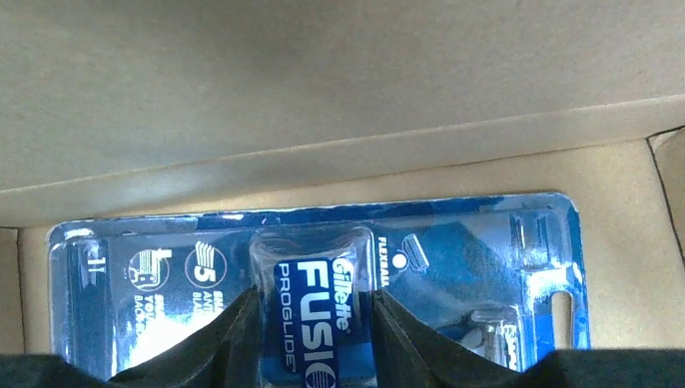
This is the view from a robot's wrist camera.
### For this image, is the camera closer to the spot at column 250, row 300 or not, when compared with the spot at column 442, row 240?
Yes

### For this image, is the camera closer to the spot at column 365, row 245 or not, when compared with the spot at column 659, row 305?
Yes

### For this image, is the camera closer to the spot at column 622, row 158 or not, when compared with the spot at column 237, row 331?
No

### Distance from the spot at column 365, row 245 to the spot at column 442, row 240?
3.7 cm

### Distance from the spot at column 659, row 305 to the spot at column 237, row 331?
16.3 cm

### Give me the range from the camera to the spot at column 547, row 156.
17.3 cm

